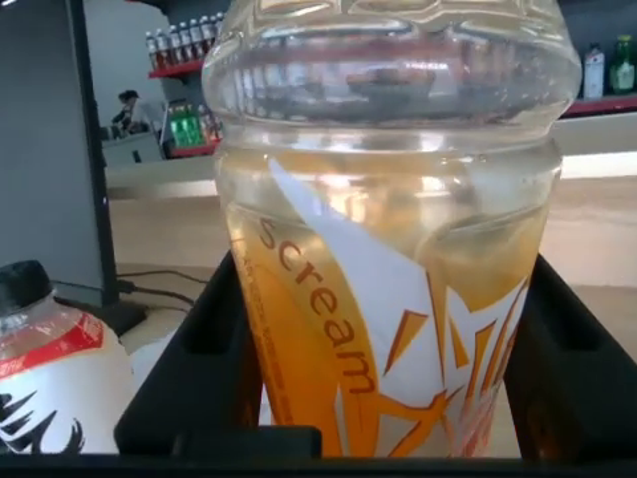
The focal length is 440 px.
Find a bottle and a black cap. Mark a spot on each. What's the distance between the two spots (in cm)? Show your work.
Bottle: pixel (57, 383), depth ≈ 19.5 cm
Black cap: pixel (9, 287), depth ≈ 18.8 cm
Offset in the image plane ≈ 4.7 cm
Depth offset = 19.5 - 18.8 = 0.7 cm
Total distance = √(offset in the image plane² + depth offset²) = √(4.7² + 0.7²) = 4.8 cm
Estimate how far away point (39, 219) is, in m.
0.398
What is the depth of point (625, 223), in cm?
37.0
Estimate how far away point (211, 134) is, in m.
1.966
